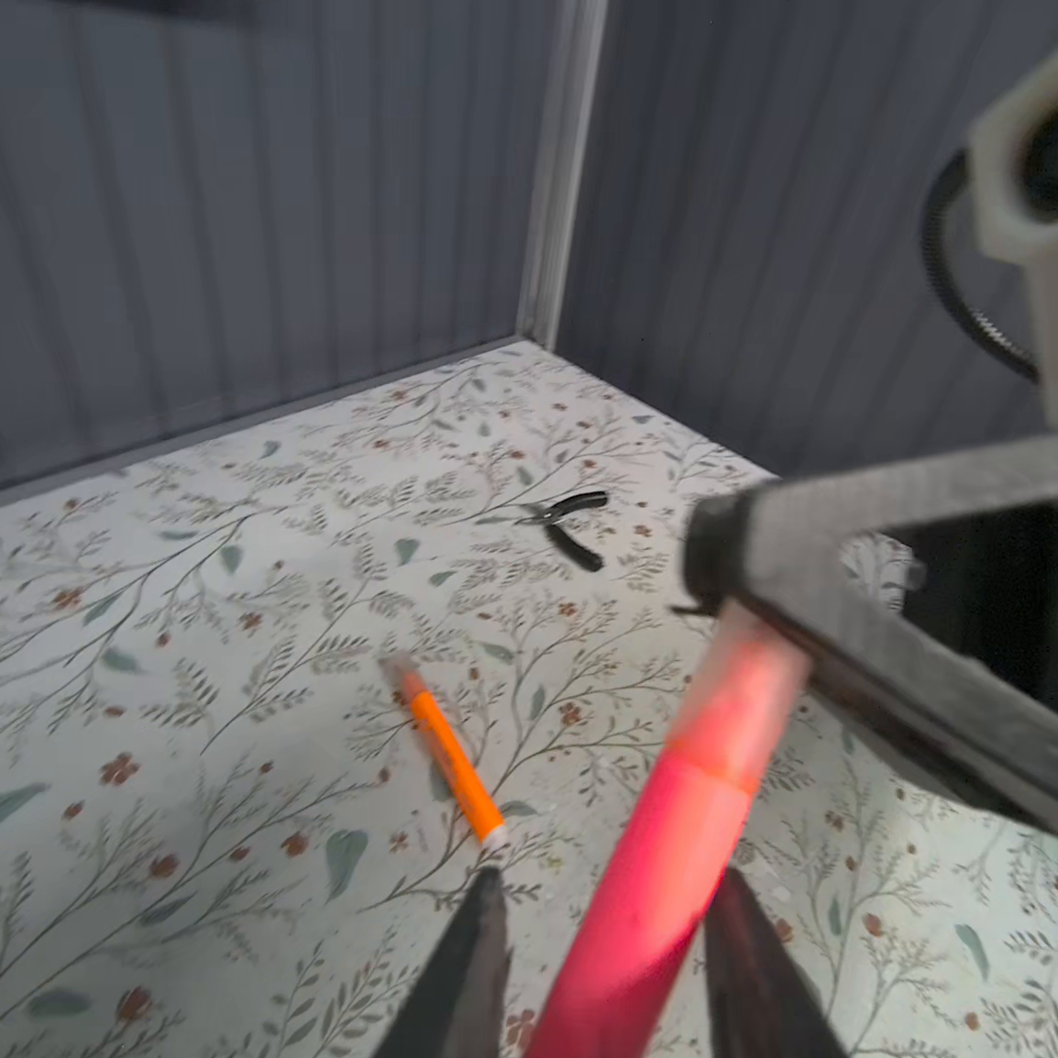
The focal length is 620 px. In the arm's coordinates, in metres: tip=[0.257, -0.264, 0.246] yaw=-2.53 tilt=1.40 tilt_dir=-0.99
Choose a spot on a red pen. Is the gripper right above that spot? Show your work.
Red pen: pixel (638, 886)
Where the gripper would land: (599, 907)
Error right in the image ≈ 0.002 m
Error up in the image ≈ -0.004 m
Image right, in the arm's axes = (cos(yaw), sin(yaw)) = (cos(-2.53), sin(-2.53)) = (-0.819, -0.574)
Image up, in the arm's axes = (-sin(yaw), cos(yaw)) = (0.574, -0.819)
Move = error right * image right + error up * image up = 0.002 * (-0.819, -0.574) + (-0.004) * (0.574, -0.819) = (-0.004, 0.002) m
Target = tip + move = (0.257, -0.264) + (-0.004, 0.002) = (0.253, -0.262) m
Distance to move = sqrt((-0.004)^2 + 0.002^2) = 0.004 m
Lined up (within 0.02 m)? 0.004 < 0.02, so yes
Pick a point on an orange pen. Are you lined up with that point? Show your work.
Orange pen: pixel (453, 753)
Where the gripper would land: (599, 907)
Error right in the image ≈ -0.046 m
Error up in the image ≈ 0.171 m
Image right, in the arm's axes = (cos(yaw), sin(yaw)) = (cos(-2.53), sin(-2.53)) = (-0.819, -0.574)
Image up, in the arm's axes = (-sin(yaw), cos(yaw)) = (0.574, -0.819)
Move = error right * image right + error up * image up = -0.046 * (-0.819, -0.574) + 0.171 * (0.574, -0.819) = (0.136, -0.114) m
Target = tip + move = (0.257, -0.264) + (0.136, -0.114) = (0.393, -0.378) m
Distance to move = sqrt(0.136^2 + (-0.114)^2) = 0.177 m
Lined up (within 0.02 m)? 0.177 >= 0.02, so no
